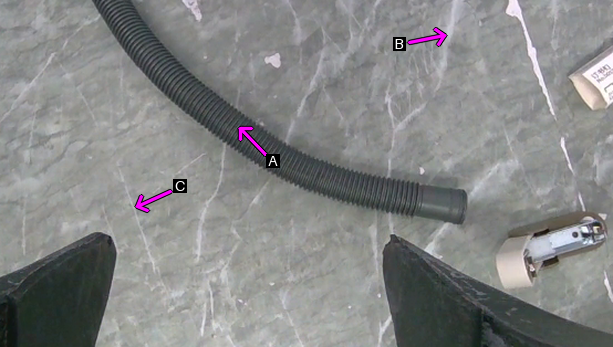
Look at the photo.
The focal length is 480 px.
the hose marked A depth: 335 mm
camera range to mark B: 362 mm
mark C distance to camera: 357 mm
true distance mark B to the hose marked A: 164 mm
